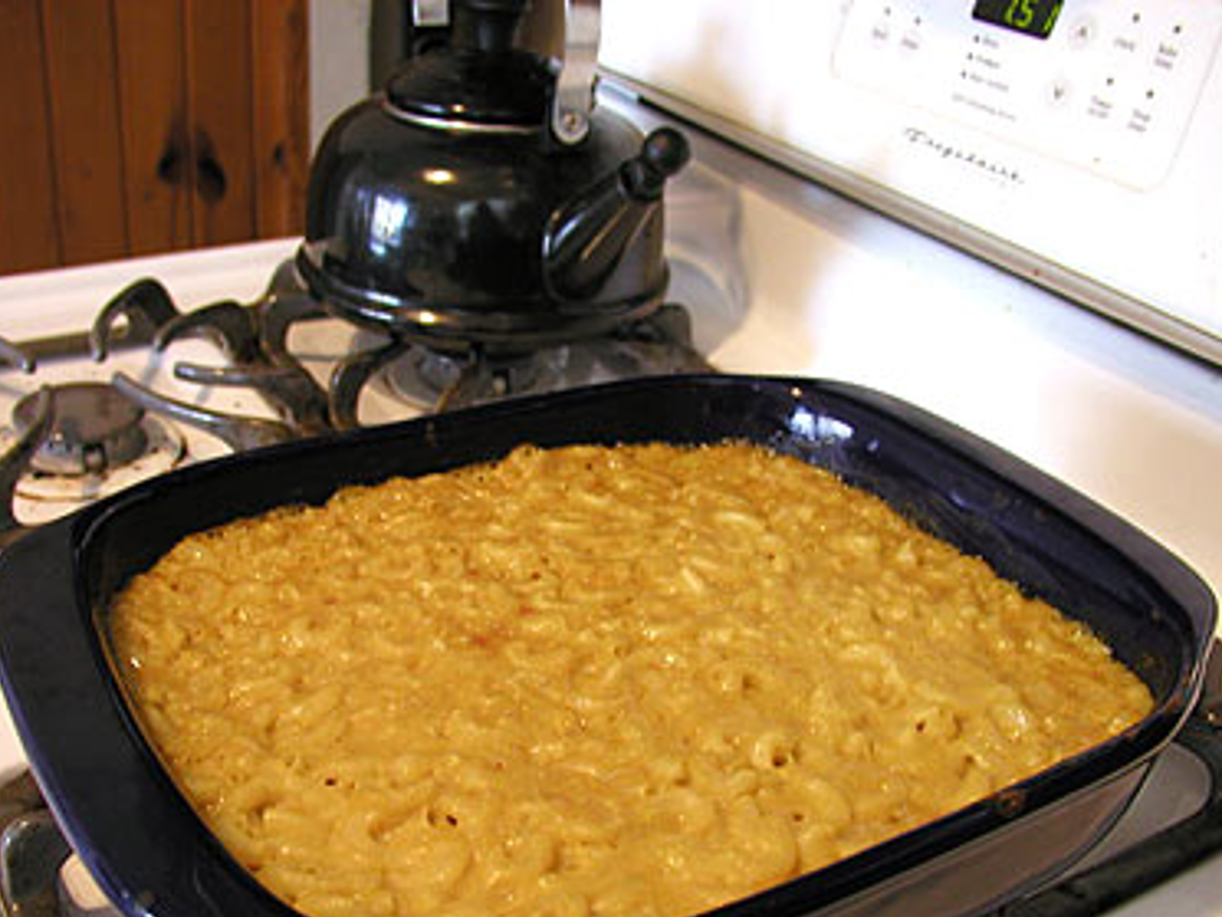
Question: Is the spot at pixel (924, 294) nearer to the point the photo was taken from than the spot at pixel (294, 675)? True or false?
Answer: False

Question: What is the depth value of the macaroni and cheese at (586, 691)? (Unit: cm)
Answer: 63 centimeters

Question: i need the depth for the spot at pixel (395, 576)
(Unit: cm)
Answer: 67 centimeters

